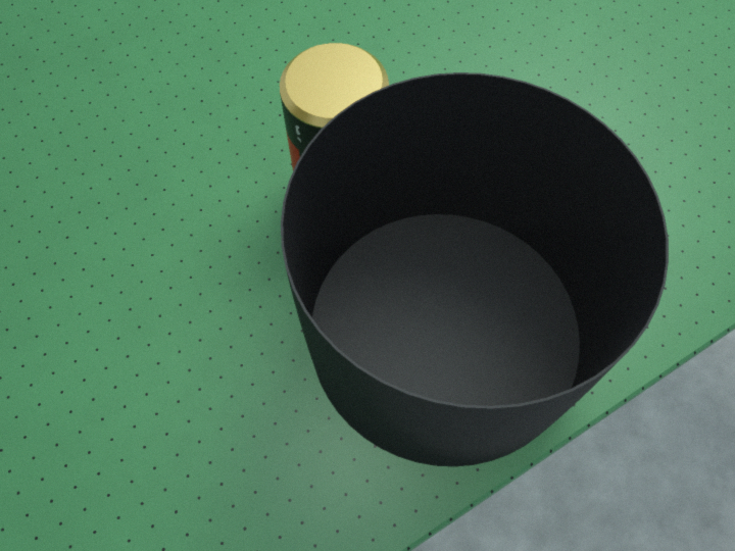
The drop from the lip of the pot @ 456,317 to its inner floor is 144 mm.
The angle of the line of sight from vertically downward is 26°.
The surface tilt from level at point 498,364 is 0°.
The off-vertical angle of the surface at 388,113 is 1°.
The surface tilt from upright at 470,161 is 2°.
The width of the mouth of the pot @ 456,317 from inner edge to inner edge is 189 mm.
